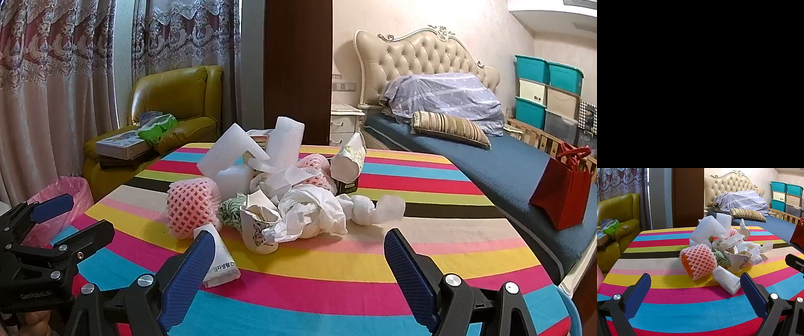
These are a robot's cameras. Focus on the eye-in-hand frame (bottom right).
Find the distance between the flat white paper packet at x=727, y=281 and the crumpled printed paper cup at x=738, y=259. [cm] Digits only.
6.3
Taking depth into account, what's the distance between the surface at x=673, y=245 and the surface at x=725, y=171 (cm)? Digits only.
237.8
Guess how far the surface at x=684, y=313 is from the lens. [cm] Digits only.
17.9
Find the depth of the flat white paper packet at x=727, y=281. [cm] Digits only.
22.1
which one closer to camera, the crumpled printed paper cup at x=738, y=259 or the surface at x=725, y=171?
crumpled printed paper cup at x=738, y=259
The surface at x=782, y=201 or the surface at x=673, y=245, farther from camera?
surface at x=782, y=201
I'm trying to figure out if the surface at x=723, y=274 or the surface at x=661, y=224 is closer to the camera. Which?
surface at x=723, y=274
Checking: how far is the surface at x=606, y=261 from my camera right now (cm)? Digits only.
74.9
